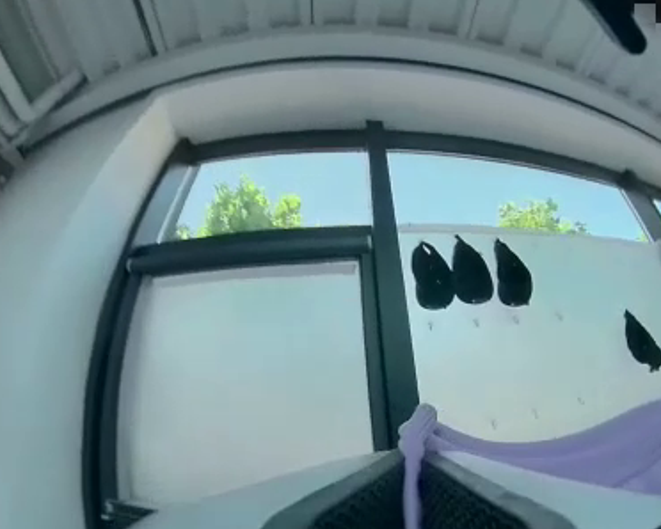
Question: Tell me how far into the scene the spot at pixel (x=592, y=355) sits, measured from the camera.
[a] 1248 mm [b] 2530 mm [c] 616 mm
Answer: [c] 616 mm

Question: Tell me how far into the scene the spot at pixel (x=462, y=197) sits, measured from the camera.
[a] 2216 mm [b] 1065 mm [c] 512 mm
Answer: [b] 1065 mm

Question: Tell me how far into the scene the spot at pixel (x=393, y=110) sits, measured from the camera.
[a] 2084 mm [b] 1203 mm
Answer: [b] 1203 mm

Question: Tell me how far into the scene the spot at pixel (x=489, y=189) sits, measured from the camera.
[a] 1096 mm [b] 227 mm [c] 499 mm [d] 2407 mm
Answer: [a] 1096 mm

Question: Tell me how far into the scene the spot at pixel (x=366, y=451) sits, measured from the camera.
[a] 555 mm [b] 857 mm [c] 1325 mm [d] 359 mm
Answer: [a] 555 mm

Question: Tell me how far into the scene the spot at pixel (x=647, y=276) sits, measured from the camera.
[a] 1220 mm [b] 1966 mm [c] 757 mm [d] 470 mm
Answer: [c] 757 mm

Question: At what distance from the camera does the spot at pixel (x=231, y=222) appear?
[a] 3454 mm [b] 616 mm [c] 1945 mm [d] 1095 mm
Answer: [d] 1095 mm

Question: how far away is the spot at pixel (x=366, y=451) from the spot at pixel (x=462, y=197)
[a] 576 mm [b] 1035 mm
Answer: [b] 1035 mm

